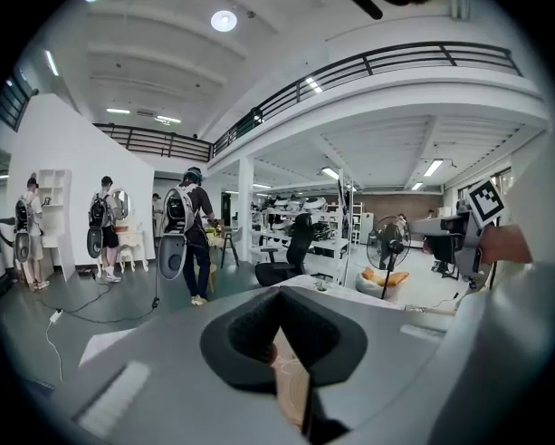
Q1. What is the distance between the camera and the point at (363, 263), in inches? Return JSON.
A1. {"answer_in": 141.8}

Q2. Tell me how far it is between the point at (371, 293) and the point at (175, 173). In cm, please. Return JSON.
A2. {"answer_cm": 595.2}

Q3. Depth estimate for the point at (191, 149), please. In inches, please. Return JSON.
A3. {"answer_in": 153.2}

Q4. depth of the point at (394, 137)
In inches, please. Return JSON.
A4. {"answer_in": 70.8}

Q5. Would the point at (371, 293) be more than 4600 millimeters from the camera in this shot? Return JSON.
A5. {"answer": false}

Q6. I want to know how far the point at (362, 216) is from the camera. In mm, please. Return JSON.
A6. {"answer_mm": 5385}

